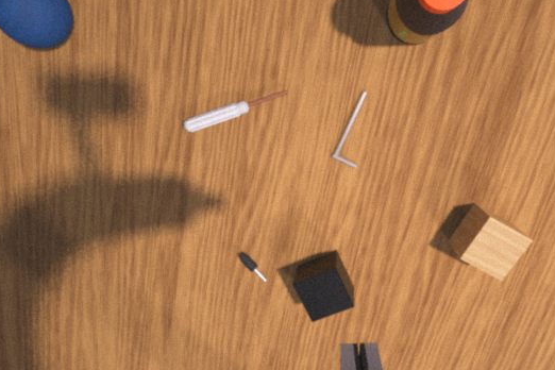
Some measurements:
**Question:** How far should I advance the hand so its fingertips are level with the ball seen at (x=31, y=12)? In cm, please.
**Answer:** 23.4 cm

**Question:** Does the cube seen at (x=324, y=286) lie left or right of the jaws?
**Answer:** left

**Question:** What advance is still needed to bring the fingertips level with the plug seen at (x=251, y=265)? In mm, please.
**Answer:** 272 mm

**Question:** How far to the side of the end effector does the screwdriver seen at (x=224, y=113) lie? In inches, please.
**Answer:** 3.9 in left

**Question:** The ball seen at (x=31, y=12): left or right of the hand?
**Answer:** left

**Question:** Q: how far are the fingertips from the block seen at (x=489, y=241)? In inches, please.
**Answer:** 10.4 in

